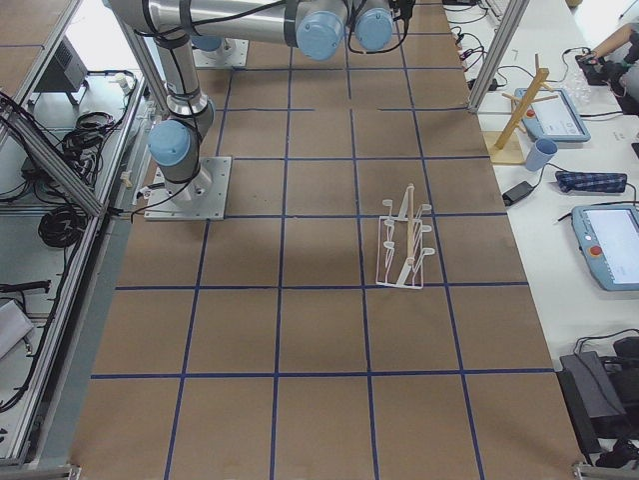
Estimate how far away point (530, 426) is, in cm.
88.3
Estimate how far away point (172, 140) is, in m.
1.03
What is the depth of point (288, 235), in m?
1.15
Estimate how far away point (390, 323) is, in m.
1.01
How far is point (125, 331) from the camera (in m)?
1.00
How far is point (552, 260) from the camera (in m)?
1.18
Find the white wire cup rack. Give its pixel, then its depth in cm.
(398, 255), 110.5 cm
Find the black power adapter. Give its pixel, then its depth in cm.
(524, 188), 130.1 cm
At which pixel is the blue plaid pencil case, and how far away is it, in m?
(568, 181), 1.302 m
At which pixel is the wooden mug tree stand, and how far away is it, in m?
(507, 144), 1.395 m
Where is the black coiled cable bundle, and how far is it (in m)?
(59, 227), 1.988 m
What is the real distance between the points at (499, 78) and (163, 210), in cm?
148.6
